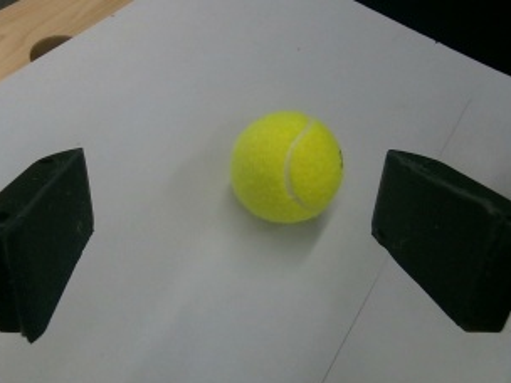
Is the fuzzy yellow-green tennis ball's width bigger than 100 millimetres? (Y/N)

N.

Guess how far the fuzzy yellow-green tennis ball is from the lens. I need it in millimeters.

191

